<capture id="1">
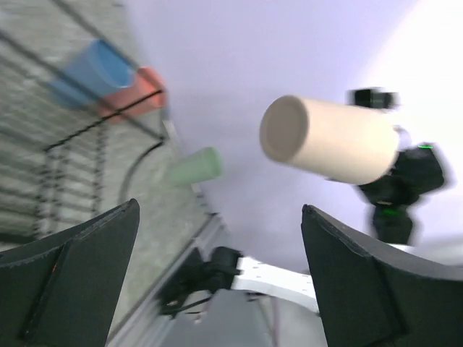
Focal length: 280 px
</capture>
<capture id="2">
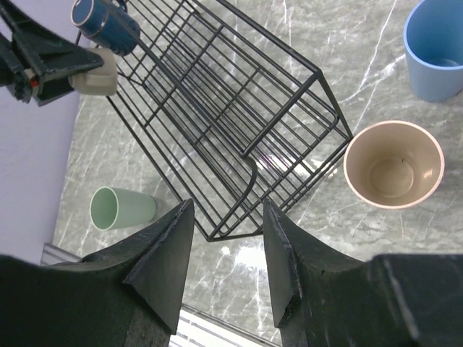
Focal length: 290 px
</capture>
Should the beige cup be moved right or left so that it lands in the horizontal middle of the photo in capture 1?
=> left
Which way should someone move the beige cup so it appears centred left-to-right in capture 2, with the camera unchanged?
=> left
